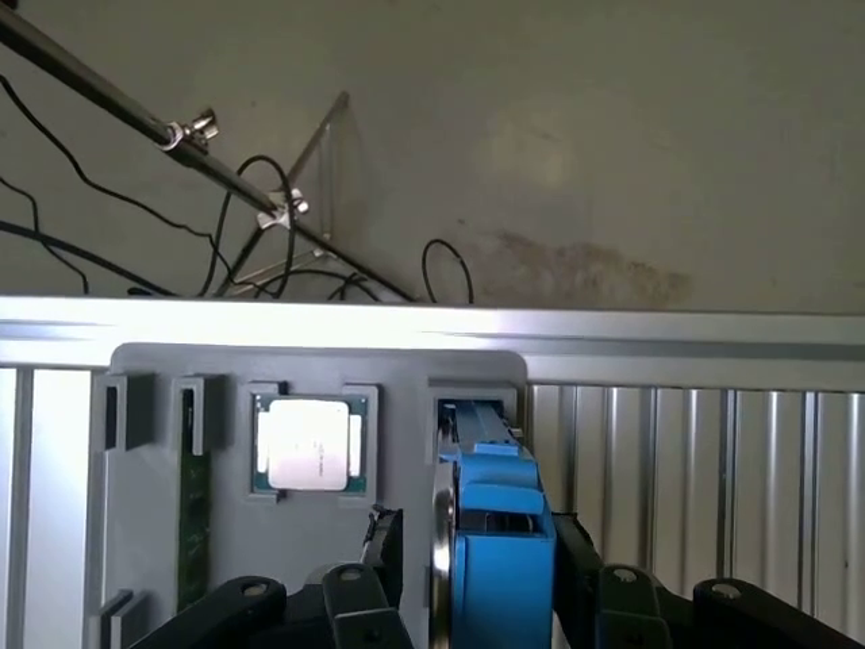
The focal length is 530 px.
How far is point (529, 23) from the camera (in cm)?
112.0
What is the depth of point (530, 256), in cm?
110.6
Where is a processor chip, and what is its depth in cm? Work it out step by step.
Location: (307, 444)
Edge pixels: (253, 444), (365, 444)
Size in pixels = 365 - 253 = 112 px
Actual size ≈ 5.4 cm
Distance from the camera = focal length · actual size / size in pixels = 530 · 5.4 / 112 = 25.6 cm
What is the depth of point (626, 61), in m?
1.117
